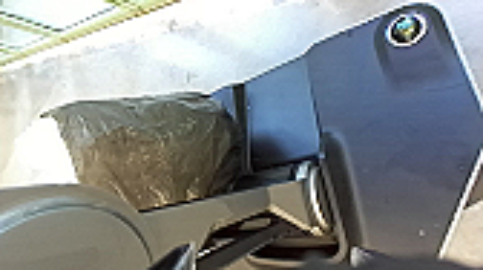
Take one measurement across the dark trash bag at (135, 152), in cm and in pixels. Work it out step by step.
Actual size ~ 24.7 cm
Edges: (73, 158), (240, 144)
Size in the image = sqrt((240 - 73)**2 + (158 - 144)**2) = 168 px
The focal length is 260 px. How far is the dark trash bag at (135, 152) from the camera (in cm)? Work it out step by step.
Distance = focal length * actual size / size in the image = 260 * 24.7 / 168 = 38.2 cm
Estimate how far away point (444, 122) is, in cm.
38.9
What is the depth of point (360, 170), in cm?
44.2
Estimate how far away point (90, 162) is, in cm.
31.5
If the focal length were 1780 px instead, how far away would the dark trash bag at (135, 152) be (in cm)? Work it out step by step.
Distance = focal length * actual size / size in the image = 1780 * 24.7 / 168 = 261.7 cm
